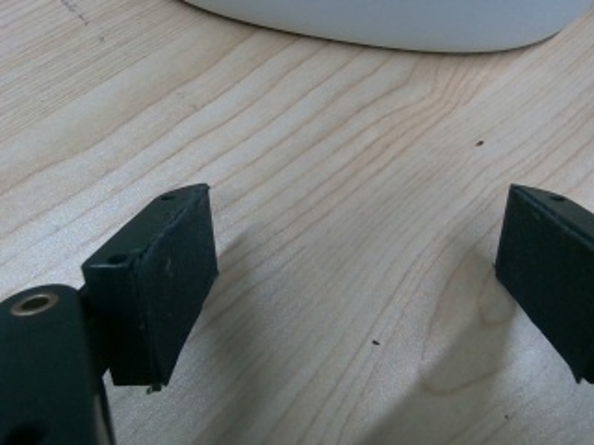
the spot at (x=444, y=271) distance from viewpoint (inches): 4.1
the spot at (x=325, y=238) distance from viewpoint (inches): 4.3
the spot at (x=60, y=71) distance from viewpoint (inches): 5.5
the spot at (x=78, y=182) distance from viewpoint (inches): 4.8
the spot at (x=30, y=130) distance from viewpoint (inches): 5.1
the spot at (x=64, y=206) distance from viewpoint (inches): 4.7
